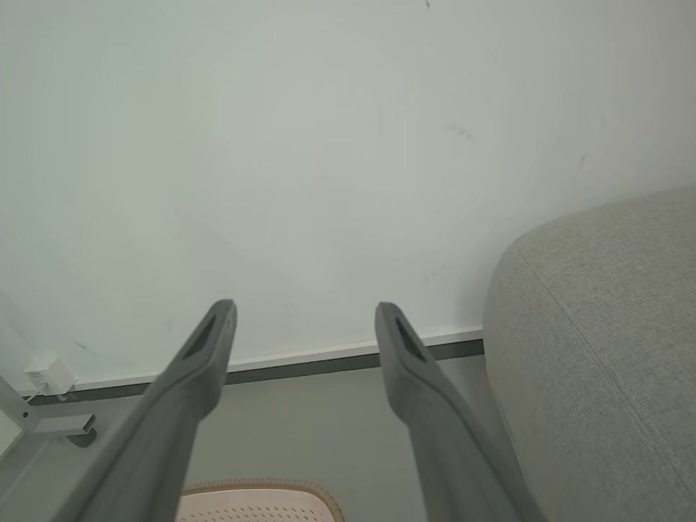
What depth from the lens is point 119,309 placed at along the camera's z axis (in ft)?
2.34

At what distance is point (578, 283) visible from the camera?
33.7 centimetres

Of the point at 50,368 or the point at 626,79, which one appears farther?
the point at 50,368

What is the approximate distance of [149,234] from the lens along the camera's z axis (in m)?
0.62

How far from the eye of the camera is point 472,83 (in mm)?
497

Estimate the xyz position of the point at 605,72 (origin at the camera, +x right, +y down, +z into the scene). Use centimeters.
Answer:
(32.5, -24.0, 48.4)

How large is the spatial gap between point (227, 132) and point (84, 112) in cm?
23.4

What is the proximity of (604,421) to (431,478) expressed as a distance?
253 mm

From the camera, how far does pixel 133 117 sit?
0.53 m

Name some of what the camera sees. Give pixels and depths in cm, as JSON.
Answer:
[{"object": "seat", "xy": [637, 341], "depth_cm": 26.4}, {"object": "basket", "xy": [254, 501], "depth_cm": 43.6}]

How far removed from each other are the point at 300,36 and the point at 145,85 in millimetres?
240

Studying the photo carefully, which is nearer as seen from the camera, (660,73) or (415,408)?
(415,408)

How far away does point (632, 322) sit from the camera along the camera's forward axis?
27.7cm

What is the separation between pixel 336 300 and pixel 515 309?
352 mm

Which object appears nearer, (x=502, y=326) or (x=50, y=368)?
(x=502, y=326)

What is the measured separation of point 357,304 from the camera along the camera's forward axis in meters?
0.68

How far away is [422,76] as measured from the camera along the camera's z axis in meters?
0.49

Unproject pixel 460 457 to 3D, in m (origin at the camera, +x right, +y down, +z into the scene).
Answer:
(0.020, 0.035, 0.061)
